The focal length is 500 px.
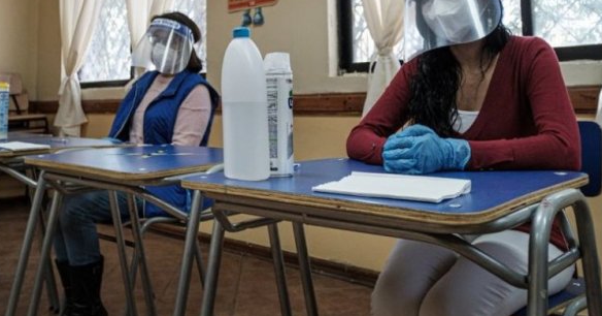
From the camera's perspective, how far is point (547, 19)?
1.83 meters

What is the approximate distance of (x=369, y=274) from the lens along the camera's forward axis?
7.35 ft

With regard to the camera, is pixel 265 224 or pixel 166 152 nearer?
pixel 265 224

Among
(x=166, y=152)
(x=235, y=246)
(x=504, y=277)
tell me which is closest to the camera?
(x=504, y=277)

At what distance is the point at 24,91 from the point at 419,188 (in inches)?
176

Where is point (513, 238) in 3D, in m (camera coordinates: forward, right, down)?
(0.96, 0.40, 0.15)

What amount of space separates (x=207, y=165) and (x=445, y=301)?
0.57m

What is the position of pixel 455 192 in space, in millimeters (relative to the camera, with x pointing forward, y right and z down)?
(644, 198, 43)

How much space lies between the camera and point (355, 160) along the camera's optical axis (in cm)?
109

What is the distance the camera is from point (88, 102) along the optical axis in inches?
149

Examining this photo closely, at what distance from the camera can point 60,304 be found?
2.03m

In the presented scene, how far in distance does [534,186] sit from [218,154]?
0.84 meters

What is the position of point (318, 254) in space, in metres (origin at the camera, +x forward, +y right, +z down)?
(2.42, 0.08, 0.46)

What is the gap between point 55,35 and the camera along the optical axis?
14.0 ft

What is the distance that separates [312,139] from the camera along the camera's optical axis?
244 cm

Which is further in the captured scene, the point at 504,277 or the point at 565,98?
the point at 565,98

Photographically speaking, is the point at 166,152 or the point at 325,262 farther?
the point at 325,262

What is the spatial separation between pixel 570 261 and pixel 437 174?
24cm

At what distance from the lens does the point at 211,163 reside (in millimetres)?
1144

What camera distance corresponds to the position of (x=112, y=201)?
1.56 meters

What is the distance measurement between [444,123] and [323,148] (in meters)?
1.28

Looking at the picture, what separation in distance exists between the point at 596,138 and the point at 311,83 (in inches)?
59.0

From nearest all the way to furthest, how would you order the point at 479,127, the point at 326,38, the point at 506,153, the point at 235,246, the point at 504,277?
the point at 504,277, the point at 506,153, the point at 479,127, the point at 326,38, the point at 235,246
